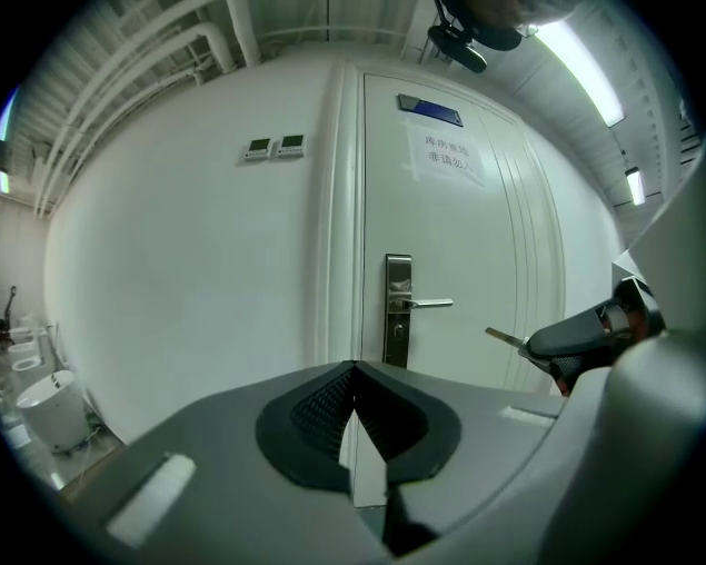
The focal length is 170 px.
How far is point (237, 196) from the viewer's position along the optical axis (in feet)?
1.300

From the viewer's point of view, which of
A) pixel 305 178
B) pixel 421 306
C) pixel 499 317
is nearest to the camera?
pixel 421 306

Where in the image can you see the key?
(505, 337)

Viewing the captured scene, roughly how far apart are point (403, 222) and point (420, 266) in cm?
12.9

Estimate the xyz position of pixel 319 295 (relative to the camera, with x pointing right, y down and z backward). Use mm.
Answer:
(-80, 31, -399)

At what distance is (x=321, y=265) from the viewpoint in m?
0.399

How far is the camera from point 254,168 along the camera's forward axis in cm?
40.0

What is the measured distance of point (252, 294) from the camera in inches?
15.69

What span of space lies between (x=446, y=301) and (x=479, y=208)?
0.364 meters

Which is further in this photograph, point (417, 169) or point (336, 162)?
point (417, 169)

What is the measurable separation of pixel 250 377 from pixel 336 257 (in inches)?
16.13

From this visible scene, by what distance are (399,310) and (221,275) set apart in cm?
48.8

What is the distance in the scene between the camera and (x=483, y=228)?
45.5 centimetres

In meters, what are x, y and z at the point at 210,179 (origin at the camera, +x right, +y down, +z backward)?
(-0.452, -0.326, -0.388)

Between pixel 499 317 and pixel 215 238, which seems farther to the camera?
pixel 499 317

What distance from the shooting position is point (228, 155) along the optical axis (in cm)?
39.2

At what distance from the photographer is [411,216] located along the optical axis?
438 mm

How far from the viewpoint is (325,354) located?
0.393 m
